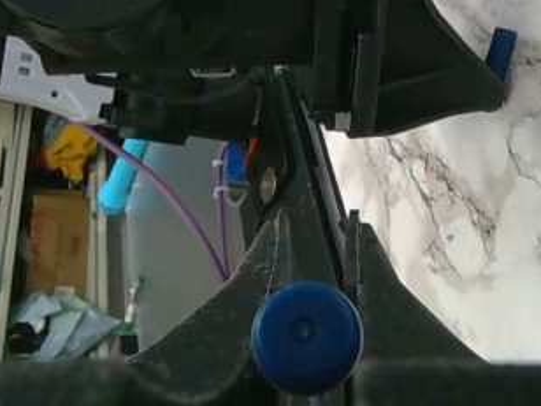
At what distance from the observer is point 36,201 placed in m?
2.65

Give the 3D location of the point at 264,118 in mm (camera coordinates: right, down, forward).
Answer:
(-5, -74, 606)

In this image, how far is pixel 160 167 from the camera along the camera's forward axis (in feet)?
3.22

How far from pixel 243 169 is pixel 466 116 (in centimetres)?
32.5

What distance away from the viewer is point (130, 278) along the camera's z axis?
42.47 inches

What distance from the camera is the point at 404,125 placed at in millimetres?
308

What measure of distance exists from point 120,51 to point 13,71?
1.082ft

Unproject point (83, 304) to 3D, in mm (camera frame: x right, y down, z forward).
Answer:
(-604, 328, 2377)

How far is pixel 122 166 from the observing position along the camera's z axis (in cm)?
113.3

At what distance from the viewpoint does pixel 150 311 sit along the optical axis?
93.6 centimetres

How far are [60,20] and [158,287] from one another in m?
0.75

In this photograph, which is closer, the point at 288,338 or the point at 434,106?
the point at 288,338

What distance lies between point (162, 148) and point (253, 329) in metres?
0.92

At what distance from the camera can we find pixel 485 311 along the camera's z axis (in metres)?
0.33

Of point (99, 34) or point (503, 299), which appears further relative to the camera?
point (503, 299)

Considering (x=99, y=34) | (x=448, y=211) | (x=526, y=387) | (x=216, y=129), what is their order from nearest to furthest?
(x=526, y=387) < (x=99, y=34) < (x=448, y=211) < (x=216, y=129)

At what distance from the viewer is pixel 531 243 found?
1.001ft

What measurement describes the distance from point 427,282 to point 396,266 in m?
0.03

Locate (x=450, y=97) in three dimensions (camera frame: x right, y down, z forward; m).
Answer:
(0.083, -0.049, 0.310)

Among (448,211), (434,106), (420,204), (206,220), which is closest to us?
(434,106)

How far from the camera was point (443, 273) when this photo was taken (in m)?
0.36

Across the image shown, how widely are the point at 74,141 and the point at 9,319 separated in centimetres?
77.1
